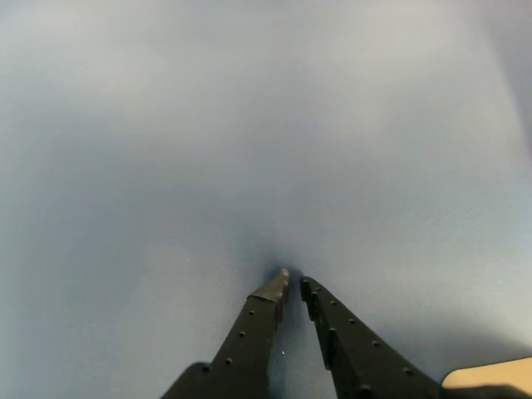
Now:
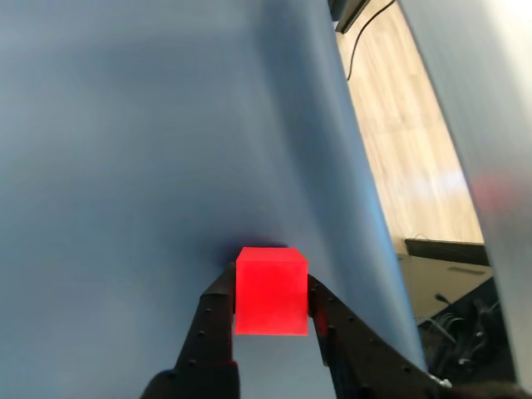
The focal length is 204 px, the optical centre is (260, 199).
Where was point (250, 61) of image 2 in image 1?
out of view
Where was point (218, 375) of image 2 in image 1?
on the gripper
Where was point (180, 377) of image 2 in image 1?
on the gripper
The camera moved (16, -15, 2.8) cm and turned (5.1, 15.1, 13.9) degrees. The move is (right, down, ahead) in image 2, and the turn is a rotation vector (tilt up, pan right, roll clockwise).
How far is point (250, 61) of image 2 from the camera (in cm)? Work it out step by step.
Match in image 1: out of view, so can't triangulate
Depth ≈ 14.0 cm
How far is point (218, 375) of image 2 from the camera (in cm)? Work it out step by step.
Match in image 1: it moves with the camera, so can't triangulate
Depth ≈ 6.0 cm
